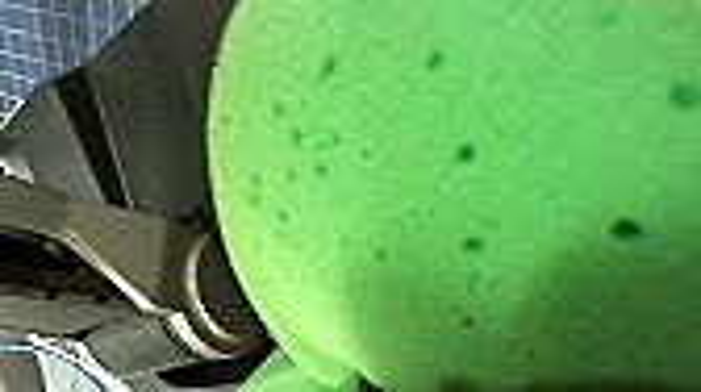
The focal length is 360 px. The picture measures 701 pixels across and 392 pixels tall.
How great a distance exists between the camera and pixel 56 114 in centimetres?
42.6

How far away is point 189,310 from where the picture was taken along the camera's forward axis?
0.926 ft

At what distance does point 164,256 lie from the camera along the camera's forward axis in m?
0.28

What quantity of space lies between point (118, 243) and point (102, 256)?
0.01 metres

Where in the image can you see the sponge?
[469,177]

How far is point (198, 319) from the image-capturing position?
28.4 centimetres

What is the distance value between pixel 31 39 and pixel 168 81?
62.0cm

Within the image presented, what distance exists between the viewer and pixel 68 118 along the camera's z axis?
0.42 m

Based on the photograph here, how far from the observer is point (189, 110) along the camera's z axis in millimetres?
376

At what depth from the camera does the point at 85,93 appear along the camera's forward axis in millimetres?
440

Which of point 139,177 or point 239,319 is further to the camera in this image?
point 139,177

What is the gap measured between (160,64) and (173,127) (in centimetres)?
6.7

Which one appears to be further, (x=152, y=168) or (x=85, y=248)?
(x=152, y=168)

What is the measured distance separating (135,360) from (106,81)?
32.0cm

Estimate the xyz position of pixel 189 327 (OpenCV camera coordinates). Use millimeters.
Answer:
(-117, 100, 283)

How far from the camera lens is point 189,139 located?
383 millimetres

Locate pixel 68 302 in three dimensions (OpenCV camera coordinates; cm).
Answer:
(-18.9, 7.2, 25.2)
